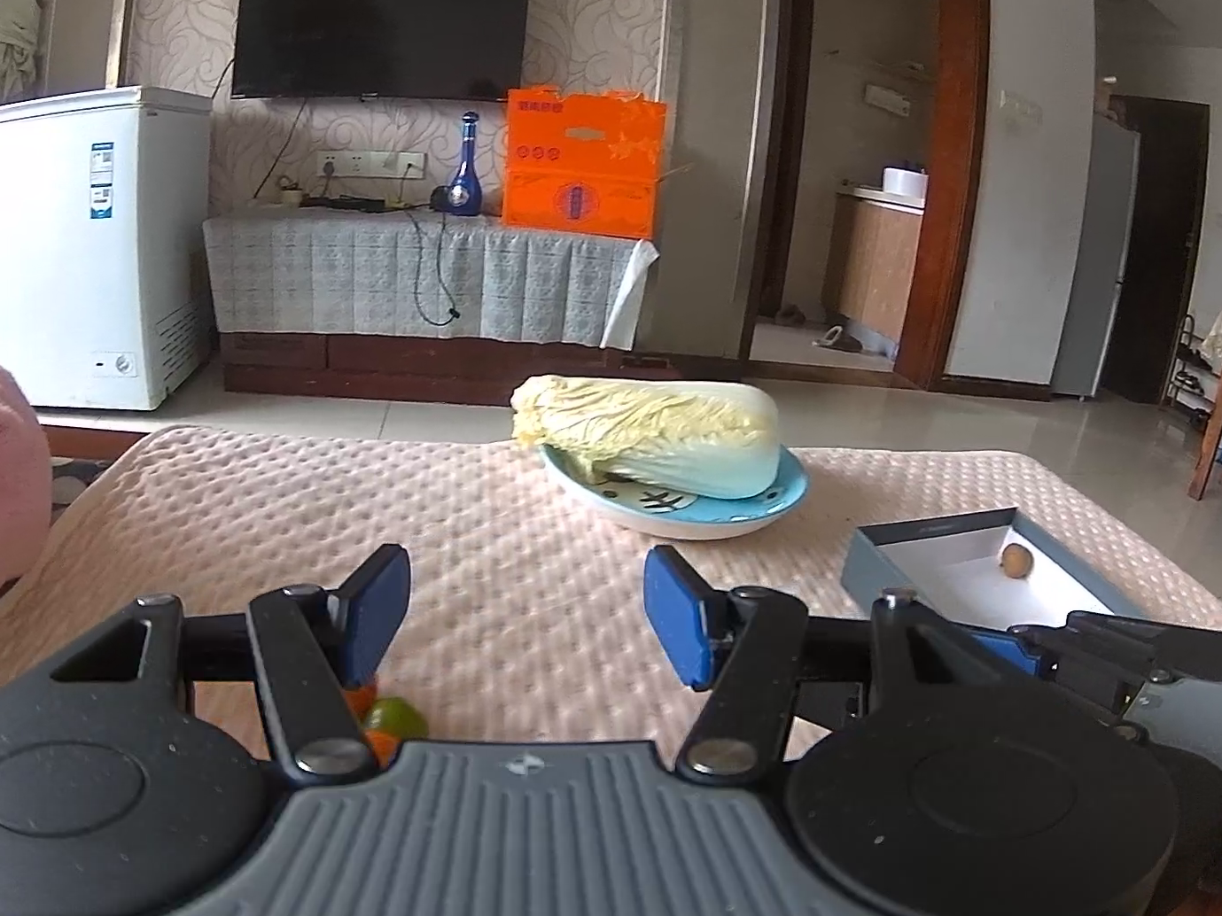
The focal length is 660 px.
Q: From where this photo was taken, how far away is the green fruit?
A: approximately 0.248 metres
Q: Could you estimate how far the box near (581, 155) is from the camera?
A: approximately 1.652 metres
Q: How much is the width of the box near (581, 155)?
A: approximately 0.400 metres
Q: Distance of the box near (581, 155) relative to the green fruit near (394, 715)?
A: approximately 1.619 metres
